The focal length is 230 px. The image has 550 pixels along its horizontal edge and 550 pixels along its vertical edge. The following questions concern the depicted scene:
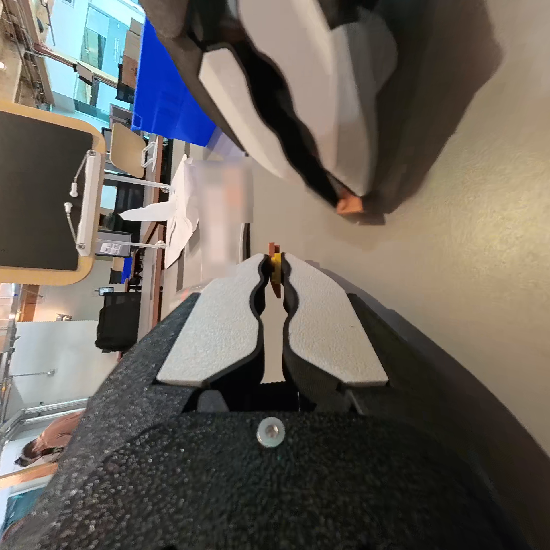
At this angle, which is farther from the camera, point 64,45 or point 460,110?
point 64,45

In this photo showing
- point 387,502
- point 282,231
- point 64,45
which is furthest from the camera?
point 64,45

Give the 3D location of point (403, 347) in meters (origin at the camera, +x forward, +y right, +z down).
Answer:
(0.072, 0.040, 0.023)

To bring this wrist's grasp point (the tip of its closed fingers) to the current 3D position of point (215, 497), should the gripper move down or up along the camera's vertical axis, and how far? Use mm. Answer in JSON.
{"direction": "down", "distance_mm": 50}

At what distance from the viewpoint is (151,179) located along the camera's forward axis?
5.908 feet

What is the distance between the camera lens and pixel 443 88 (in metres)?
0.097

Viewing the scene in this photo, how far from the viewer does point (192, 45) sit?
0.347ft

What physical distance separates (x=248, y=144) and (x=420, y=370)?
0.123m

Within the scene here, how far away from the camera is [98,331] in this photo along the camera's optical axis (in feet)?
7.694

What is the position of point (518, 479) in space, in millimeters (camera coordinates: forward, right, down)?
(70, 74, 62)

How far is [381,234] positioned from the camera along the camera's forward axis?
114 mm

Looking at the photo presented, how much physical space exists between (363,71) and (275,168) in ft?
0.168

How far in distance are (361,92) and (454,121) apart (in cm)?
4.4

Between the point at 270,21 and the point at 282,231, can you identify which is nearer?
the point at 270,21

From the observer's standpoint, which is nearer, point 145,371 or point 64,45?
point 145,371

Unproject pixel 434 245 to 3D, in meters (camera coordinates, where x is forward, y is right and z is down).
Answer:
(0.094, 0.065, -0.012)

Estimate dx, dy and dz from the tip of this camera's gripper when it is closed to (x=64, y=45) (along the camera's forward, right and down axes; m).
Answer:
(4.646, -4.378, -4.742)

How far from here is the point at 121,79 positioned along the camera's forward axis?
2172mm

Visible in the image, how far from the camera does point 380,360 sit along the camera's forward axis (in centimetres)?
6.9

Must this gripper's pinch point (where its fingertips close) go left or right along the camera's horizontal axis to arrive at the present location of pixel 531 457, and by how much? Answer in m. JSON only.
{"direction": "right", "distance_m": 0.077}

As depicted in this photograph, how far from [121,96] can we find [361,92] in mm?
3286

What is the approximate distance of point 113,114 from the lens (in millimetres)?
2373

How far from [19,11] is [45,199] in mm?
7625

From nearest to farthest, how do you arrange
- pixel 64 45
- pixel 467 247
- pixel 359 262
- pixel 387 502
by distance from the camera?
pixel 387 502 → pixel 467 247 → pixel 359 262 → pixel 64 45

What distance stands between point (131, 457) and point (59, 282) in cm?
55.6

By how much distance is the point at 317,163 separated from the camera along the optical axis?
115 millimetres

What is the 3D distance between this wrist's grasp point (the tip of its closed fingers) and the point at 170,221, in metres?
0.479
